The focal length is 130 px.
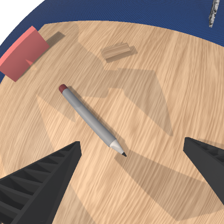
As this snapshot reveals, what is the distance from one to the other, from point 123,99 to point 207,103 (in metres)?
0.10

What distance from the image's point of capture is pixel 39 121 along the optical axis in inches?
6.72

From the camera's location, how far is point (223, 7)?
1.21 meters

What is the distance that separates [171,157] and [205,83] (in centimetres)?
9.6

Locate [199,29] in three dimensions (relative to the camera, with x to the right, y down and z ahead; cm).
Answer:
(102.5, -98.4, 114.8)

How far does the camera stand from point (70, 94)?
6.20 inches

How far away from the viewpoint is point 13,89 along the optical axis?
0.711 ft

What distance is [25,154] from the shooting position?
0.16 meters

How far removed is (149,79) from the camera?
0.15m

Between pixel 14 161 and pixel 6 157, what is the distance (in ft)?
0.08

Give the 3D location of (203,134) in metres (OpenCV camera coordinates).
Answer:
(0.093, 0.024, 0.113)

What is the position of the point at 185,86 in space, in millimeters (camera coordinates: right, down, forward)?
(83, -29, 135)

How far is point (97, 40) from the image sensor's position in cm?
19.6

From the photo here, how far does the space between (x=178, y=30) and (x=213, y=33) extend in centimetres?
47.5

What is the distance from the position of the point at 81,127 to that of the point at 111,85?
2.38 inches

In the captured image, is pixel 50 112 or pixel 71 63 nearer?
pixel 50 112

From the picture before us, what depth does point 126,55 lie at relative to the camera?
168 mm

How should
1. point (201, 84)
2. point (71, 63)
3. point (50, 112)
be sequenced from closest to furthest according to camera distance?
1. point (201, 84)
2. point (50, 112)
3. point (71, 63)

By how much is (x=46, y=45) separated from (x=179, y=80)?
24.4 centimetres

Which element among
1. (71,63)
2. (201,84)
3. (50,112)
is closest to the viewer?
(201,84)

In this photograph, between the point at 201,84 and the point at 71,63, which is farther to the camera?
the point at 71,63

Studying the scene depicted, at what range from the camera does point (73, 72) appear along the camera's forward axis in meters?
0.18
